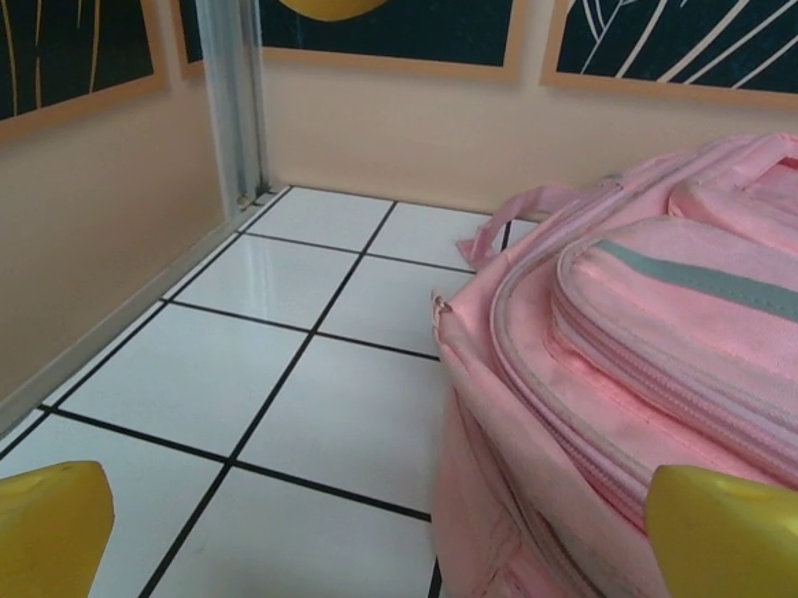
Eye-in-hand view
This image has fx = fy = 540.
- Up or down: where is the pink strap at <547, 198> in the image relative to the bag at <634, 339>?
[A] up
[B] down
- A
- Given the location of the pink strap at <547, 198>, what camera-frame translation (left/right, up/down, forward/back) would bring the teal strip at <771, 298> to it?
[A] 0 centimetres to the left; 8 centimetres up; 26 centimetres forward
[B] 0 centimetres to the left; 8 centimetres down; 26 centimetres forward
- A
- Look at the bag at <634, 339>: is the teal strip at <771, 298> to its left or its right in the photo?
[A] right
[B] left
- A
- Is the bag at <634, 339> at a smaller or larger distance from the camera than the pink strap at <547, 198>? Pick closer or farther.
[A] closer
[B] farther
- A
